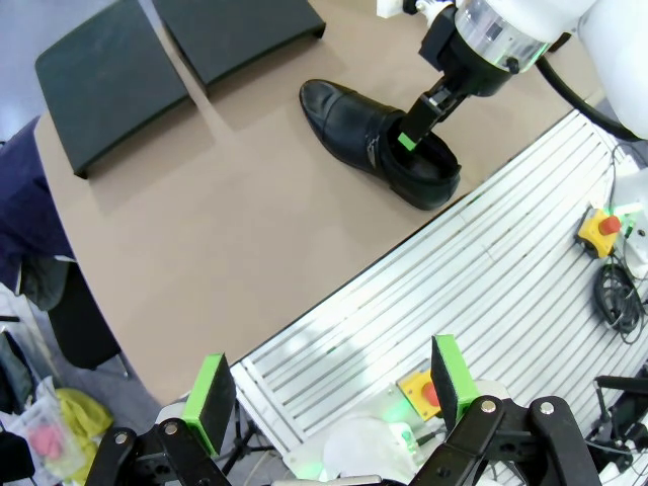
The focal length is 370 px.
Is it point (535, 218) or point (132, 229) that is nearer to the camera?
point (132, 229)

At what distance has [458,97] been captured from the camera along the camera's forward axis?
342mm

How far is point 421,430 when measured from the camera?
1.922ft

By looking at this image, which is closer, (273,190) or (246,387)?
(273,190)

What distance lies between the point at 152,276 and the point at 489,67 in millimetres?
500

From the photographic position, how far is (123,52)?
0.452 m

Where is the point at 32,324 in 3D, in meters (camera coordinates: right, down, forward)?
(-1.437, 0.368, 1.371)

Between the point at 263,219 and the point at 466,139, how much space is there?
0.344 metres

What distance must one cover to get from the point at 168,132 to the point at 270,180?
19.3 cm

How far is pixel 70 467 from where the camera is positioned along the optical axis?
1084 mm

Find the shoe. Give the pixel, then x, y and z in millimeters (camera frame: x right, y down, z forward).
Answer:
(375, 142), at (64, -138, 458)

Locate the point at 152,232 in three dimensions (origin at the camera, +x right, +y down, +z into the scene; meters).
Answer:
(-0.258, -0.025, 0.507)

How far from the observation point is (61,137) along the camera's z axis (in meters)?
0.446

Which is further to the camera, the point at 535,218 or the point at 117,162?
the point at 535,218

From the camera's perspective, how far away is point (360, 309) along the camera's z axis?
0.638 meters

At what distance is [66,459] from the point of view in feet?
3.573

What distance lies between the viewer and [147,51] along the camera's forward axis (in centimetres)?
45.8

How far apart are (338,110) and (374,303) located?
332 mm
